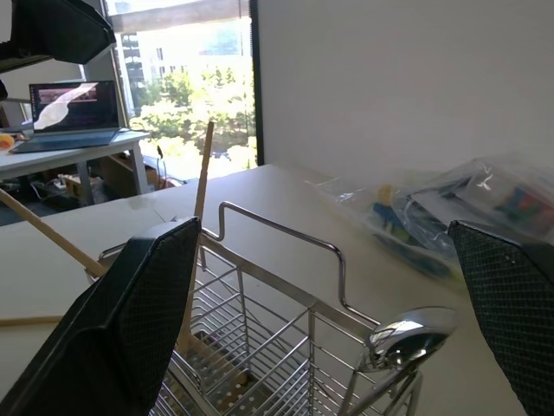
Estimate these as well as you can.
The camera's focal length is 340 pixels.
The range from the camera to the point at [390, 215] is 19.2 inches.
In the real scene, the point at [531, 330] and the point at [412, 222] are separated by 15.9 inches, point to point.
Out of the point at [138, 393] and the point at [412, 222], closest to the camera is the point at [138, 393].
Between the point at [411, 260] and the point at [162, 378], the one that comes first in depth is the point at [162, 378].
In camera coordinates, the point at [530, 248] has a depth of 2.9 inches.
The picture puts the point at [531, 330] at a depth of 2.7 inches.
